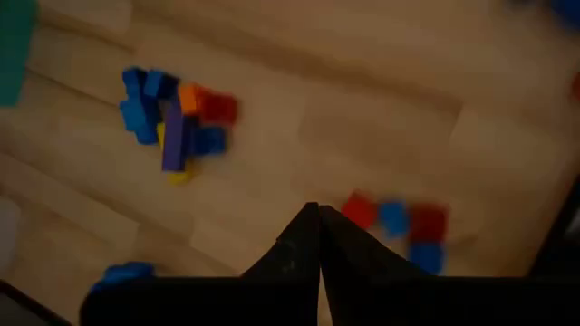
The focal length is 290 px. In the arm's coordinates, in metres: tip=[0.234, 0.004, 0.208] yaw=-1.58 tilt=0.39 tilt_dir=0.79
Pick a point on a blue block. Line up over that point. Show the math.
Blue block: pixel (393, 215)
Going straight down, the gripper lands at: (358, 163)
Error right in the image ≈ 0.036 m
Error up in the image ≈ -0.048 m
Image right, in the arm's axes = (cos(yaw), sin(yaw)) = (cos(-1.58), sin(-1.58)) = (-0.009, -1.000)
Image up, in the arm's axes = (-sin(yaw), cos(yaw)) = (1.000, -0.009)
Move = error right * image right + error up * image up = 0.036 * (-0.009, -1.000) + (-0.048) * (1.000, -0.009) = (-0.048, -0.036) m
Target = tip + move = (0.234, 0.004) + (-0.048, -0.036) = (0.186, -0.032) m
Length of the move = sqrt((-0.048)^2 + (-0.036)^2) = 0.060 m
Lined up before the move (within 0.02 m)? 0.060 >= 0.02, so no
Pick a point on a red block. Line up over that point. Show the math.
Red block: pixel (359, 208)
Going straight down, the gripper lands at: (358, 163)
Error right in the image ≈ 0.003 m
Error up in the image ≈ -0.043 m
Image right, in the arm's axes = (cos(yaw), sin(yaw)) = (cos(-1.58), sin(-1.58)) = (-0.009, -1.000)
Image up, in the arm's axes = (-sin(yaw), cos(yaw)) = (1.000, -0.009)
Move = error right * image right + error up * image up = 0.003 * (-0.009, -1.000) + (-0.043) * (1.000, -0.009) = (-0.043, -0.003) m
Target = tip + move = (0.234, 0.004) + (-0.043, -0.003) = (0.191, 0.001) m
Length of the move = sqrt((-0.043)^2 + (-0.003)^2) = 0.043 m
Lined up before the move (within 0.02 m)? 0.043 >= 0.02, so no
